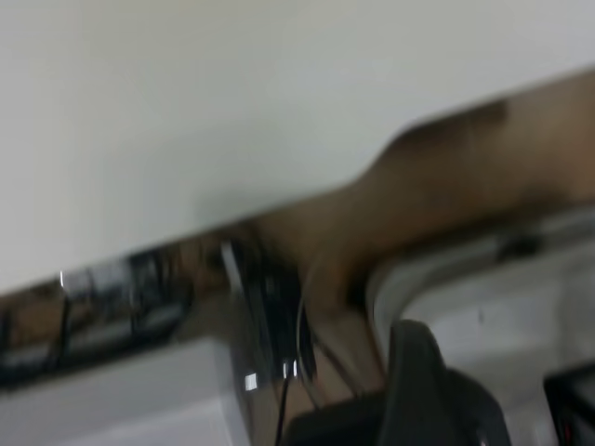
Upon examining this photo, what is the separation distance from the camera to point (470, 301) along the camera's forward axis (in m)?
0.885

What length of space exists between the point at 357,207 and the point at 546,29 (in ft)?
2.588

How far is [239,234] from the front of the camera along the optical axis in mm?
1105

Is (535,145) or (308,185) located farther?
(535,145)

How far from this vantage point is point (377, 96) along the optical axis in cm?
39.6

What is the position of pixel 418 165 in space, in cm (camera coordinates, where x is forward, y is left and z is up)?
(117.7, -23.7, 13.2)

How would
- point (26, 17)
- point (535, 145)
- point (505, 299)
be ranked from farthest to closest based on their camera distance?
1. point (535, 145)
2. point (505, 299)
3. point (26, 17)

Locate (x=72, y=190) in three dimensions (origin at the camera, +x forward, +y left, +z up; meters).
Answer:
(0.400, 0.161, 0.027)

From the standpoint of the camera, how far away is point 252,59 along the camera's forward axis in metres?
0.391

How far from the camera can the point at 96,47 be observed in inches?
15.29

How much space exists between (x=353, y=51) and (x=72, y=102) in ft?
0.642

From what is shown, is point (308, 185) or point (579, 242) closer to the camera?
point (308, 185)

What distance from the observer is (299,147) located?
1.310ft

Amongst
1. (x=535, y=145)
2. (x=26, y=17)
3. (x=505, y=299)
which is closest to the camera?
(x=26, y=17)

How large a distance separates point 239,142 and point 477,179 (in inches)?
34.78

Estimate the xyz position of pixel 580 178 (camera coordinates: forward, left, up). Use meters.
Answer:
(1.200, -0.577, 0.107)

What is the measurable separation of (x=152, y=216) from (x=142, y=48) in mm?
115

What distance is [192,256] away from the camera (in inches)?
42.89

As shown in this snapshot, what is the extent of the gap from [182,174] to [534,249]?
698 mm

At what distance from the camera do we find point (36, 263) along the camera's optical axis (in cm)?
40.5

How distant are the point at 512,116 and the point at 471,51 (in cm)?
85.3

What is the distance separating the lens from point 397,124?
1.309ft

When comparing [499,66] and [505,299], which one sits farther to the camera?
[505,299]
